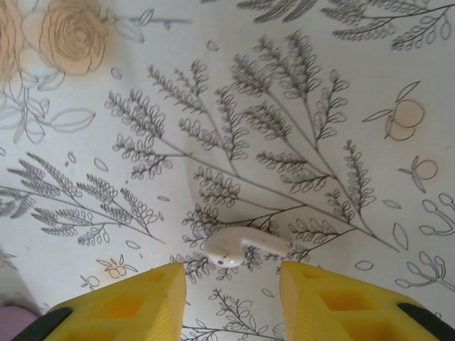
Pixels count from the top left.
Q: My fingers need to get to the earbud @ column 229, row 242. Left or right, up or down, forward or back, by how much each?
A: left by 0.001 meters; up by 0.001 meters; forward by 0.015 meters
